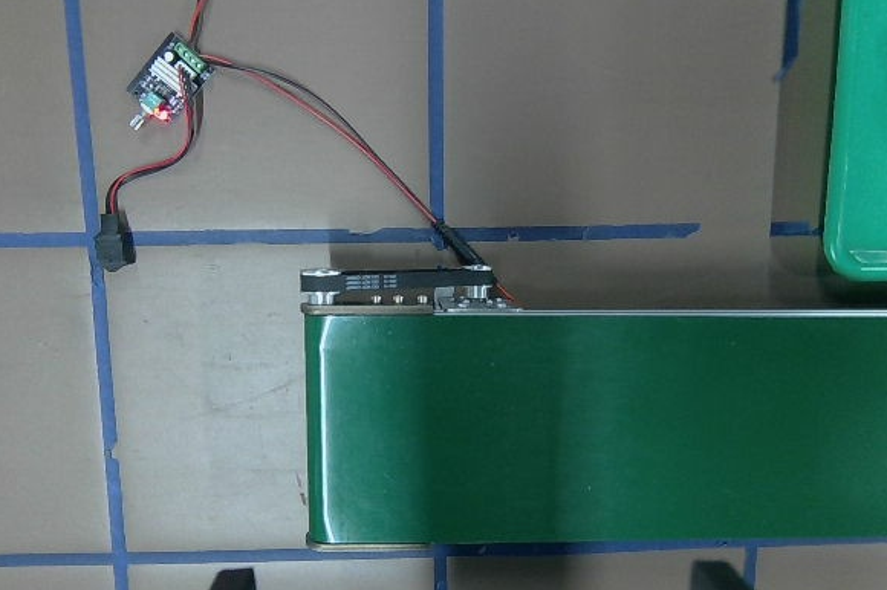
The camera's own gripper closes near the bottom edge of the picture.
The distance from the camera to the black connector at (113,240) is 18.7 inches.
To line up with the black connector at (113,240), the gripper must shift left.
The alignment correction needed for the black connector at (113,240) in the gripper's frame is 8.5 inches left and 3.1 inches up.
